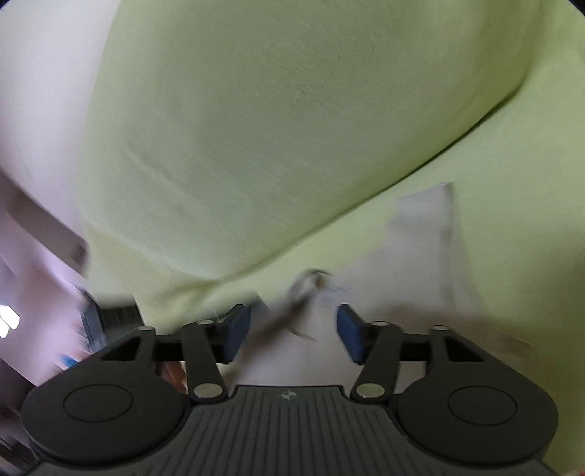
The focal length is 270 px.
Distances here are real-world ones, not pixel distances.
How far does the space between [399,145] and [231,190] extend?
0.719ft

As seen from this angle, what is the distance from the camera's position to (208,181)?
352 mm

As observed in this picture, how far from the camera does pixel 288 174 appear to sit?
0.320m

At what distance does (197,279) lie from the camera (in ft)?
1.997

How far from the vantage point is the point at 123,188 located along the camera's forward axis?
0.403 metres

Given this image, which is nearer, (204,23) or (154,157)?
(204,23)

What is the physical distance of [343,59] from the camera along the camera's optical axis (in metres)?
0.201

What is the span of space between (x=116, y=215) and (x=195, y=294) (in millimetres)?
286

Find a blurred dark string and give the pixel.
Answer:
(288, 311)

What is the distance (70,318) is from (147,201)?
4020 mm

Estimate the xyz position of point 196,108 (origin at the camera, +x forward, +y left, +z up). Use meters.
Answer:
(0.268, 0.105, 0.156)

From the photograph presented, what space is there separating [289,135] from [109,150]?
29.5 centimetres

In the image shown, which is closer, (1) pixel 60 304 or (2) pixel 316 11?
(2) pixel 316 11

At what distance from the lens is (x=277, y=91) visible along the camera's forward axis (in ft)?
0.785

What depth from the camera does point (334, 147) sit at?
279 mm

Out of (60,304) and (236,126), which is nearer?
(236,126)

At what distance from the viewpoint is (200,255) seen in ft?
1.665

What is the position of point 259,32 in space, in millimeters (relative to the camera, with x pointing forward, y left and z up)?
(190, 27, 192)
